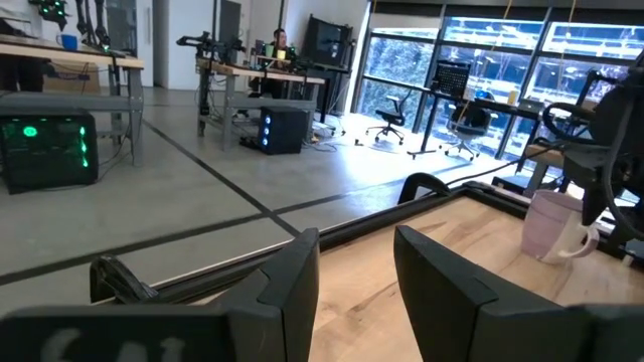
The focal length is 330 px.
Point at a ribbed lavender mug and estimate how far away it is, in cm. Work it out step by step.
Location: (555, 232)
Opposite edges: (550, 263), (572, 197)
Size in the image = sqrt((572 - 550)**2 + (263 - 197)**2) = 70 px
Actual size ~ 11.4 cm
Depth = focal length * actual size / size in the image = 330 * 11.4 / 70 = 53.7 cm
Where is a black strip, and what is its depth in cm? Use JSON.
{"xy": [254, 201], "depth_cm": 236.1}
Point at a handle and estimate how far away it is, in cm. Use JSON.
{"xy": [589, 247], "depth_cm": 50.8}
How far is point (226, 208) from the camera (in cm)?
220.2
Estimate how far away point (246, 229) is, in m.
1.992
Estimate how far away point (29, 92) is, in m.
2.124
